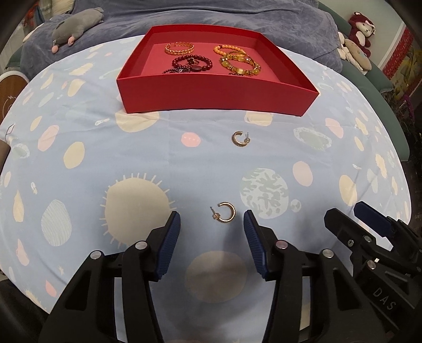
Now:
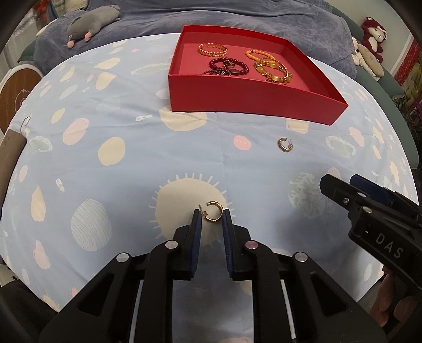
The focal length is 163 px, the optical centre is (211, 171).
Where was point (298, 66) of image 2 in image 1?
[270, 58]
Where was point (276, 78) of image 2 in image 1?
[240, 71]
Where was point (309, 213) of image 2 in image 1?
[266, 213]
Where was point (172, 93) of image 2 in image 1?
[124, 96]
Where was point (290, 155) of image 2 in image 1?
[246, 150]
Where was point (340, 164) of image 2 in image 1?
[310, 157]
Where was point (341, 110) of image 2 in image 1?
[312, 98]
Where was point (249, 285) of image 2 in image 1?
[194, 288]
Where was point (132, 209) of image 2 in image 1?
[87, 208]
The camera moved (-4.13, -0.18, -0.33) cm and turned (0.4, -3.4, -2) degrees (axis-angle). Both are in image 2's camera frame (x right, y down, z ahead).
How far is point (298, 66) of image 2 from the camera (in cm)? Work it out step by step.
In image 1: (270, 58)
Lens distortion: too large to triangulate
Estimated depth: about 24.8 cm
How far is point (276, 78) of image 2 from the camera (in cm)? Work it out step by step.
In image 1: (240, 71)
Lens distortion: too large to triangulate
Estimated depth: about 22.6 cm
